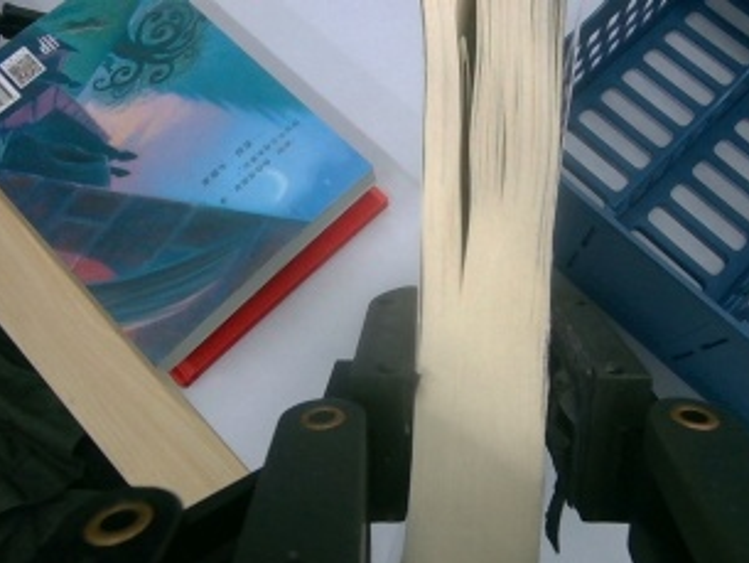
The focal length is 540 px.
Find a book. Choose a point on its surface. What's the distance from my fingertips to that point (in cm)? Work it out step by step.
Where the fingertips would meet: at (468, 326), depth ~ 11.2 cm
Book: at (173, 168), depth ~ 32.2 cm
Forward = object depth - fingertip depth = 32.2 - 11.2 = 21.0 cm
Right of the fingertips ~ -16.2 cm
Down from the fingertips ~ -8.3 cm
Straight-line distance = sqrt(forward**2 + right**2 + down**2) = sqrt(21.0**2 + (-16.2)**2 + (-8.3)**2) = 27.8 cm
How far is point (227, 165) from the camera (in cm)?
32.1
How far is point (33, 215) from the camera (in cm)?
31.7
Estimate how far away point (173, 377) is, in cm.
32.2
